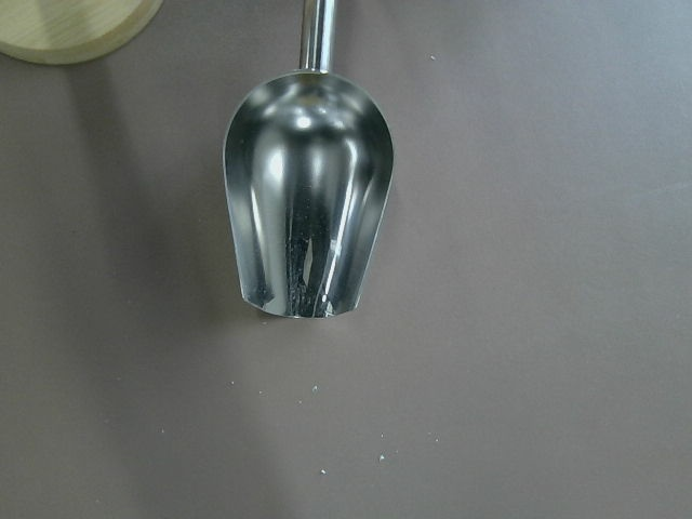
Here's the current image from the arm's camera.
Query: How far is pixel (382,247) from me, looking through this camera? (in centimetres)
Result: Looks like 32.8 centimetres.
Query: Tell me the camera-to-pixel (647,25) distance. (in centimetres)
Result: Looks like 33.4 centimetres.
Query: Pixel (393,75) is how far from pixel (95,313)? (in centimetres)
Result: 24.4 centimetres or so.
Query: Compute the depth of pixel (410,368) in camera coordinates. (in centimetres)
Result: About 33.0 centimetres from the camera.
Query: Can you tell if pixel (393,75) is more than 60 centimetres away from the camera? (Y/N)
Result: N
